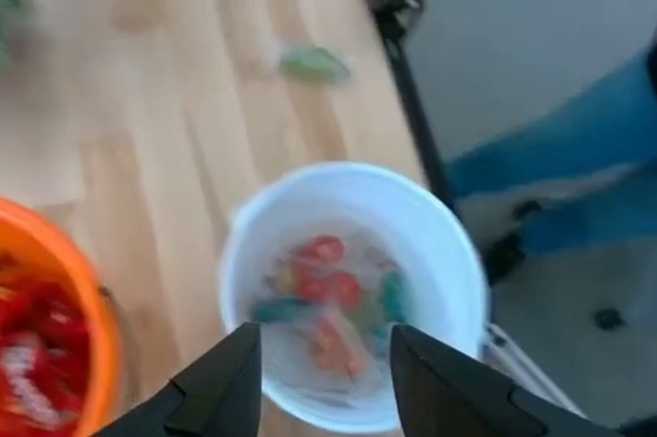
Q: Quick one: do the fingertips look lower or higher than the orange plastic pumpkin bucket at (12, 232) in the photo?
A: Lower
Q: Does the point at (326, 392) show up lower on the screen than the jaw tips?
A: Yes
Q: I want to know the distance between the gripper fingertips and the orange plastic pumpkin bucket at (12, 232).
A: Roughly 19.3 centimeters
